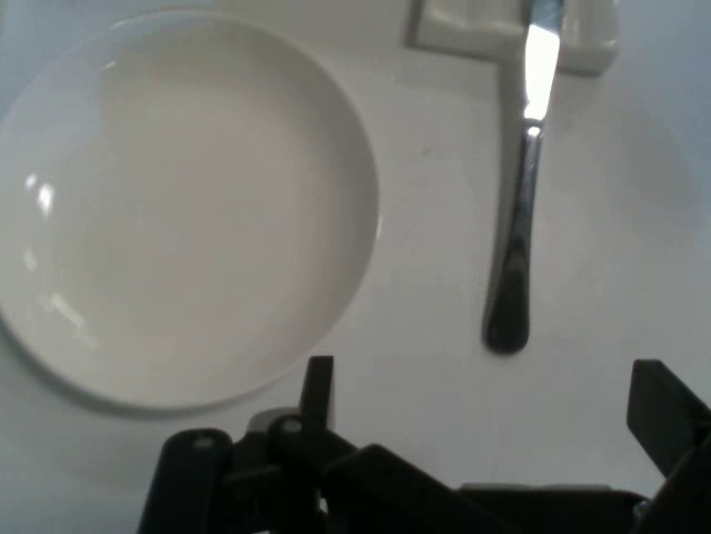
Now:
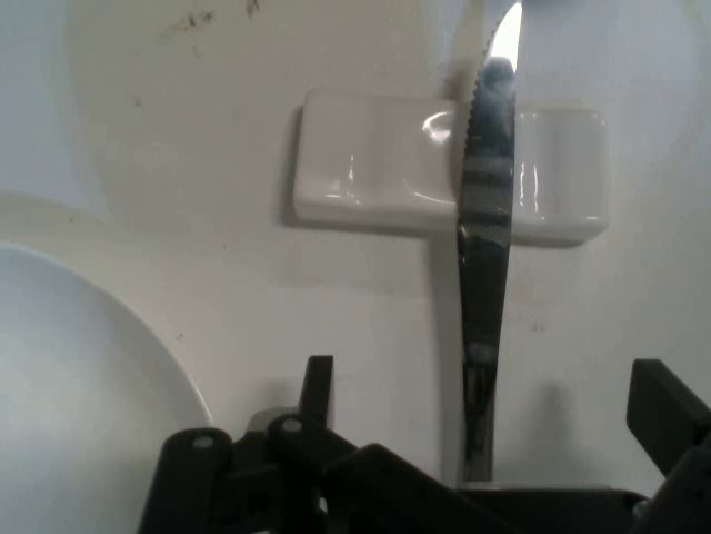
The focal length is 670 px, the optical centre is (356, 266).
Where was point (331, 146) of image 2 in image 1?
out of view
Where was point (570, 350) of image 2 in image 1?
[588, 142]
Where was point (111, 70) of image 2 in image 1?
out of view
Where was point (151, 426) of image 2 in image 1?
[320, 152]
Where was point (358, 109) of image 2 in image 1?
out of view
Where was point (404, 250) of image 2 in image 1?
[484, 70]
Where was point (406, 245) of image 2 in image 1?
[485, 67]
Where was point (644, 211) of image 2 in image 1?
[642, 61]
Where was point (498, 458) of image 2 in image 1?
[536, 204]
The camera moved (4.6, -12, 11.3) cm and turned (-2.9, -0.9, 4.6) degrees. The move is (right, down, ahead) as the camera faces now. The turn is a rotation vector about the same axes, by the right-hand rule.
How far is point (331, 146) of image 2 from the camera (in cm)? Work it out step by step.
Match in image 1: out of view, so can't triangulate
Estimated depth ≈ 21.8 cm
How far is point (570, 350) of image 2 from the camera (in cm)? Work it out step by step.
Match in image 1: (588, 142)
Lens distortion: small
Without the rotation = (588, 142) rotated by (2.9, 0.9, -4.6) degrees = (590, 87)
Parallax in y = 87 − 350 = -263 px
Pixels from centre = 87 − 266 = -179 px
Depth = (focal length × move down − pixels from centre × move ahead) ÷ parallax = (670 × (-12) − (-179) × 11.3) ÷ (-263) = (-8040 − (-2022.7)) ÷ (-263) = -6017.3 ÷ (-263) = 22.9 cm
